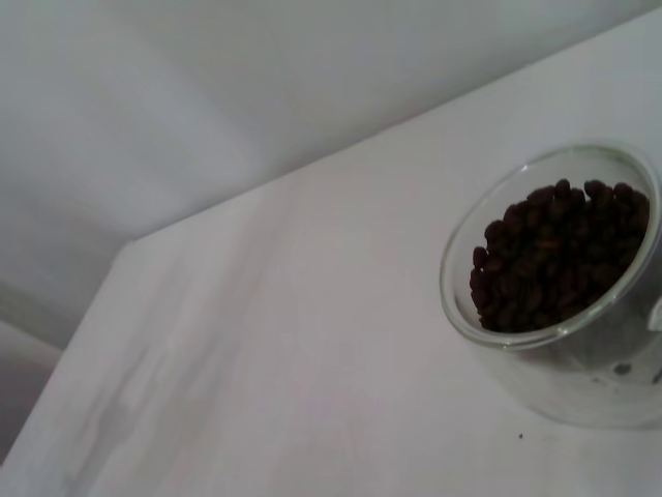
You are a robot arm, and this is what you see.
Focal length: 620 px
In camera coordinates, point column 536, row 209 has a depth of 258 mm.
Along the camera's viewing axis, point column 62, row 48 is 591 mm out.
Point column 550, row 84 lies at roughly 418 mm from the camera.
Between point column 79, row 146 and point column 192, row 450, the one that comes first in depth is point column 192, row 450.
